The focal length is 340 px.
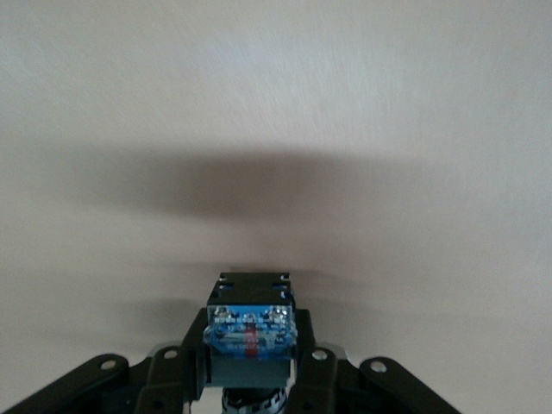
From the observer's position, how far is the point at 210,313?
129 millimetres

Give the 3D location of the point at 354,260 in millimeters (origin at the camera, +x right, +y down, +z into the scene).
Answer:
(38, 25, 163)

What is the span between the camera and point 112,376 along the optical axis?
0.104 m

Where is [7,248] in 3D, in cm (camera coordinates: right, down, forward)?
(-13.5, 2.0, 16.5)

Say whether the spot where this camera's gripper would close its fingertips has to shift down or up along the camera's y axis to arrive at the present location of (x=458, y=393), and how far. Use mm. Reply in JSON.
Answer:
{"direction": "down", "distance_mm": 41}

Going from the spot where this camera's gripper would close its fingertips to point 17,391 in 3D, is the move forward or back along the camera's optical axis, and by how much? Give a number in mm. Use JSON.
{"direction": "forward", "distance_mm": 19}

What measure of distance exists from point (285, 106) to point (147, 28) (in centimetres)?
6.8

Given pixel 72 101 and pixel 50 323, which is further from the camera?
pixel 50 323

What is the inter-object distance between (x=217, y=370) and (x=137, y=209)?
8.2 centimetres

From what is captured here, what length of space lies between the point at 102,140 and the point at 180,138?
3.7 cm

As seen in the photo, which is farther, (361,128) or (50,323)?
(50,323)

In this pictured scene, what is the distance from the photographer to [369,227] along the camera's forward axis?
160mm

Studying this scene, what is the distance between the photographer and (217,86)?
5.79 inches

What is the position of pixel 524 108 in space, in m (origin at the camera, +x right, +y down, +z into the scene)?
(0.110, -0.045, 0.147)

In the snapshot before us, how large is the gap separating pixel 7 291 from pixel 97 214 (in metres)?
0.066

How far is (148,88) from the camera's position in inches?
5.81

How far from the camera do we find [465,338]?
17.2 centimetres

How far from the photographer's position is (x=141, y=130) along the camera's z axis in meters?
0.152

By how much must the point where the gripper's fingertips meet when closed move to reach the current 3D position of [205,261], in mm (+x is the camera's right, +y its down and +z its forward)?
(-25, -33, 1)

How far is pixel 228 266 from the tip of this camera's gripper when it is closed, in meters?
0.034

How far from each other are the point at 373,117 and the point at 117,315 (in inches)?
6.29

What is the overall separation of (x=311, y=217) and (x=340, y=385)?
7.4 centimetres

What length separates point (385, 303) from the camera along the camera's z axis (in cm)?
16.8

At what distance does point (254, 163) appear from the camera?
0.505 ft
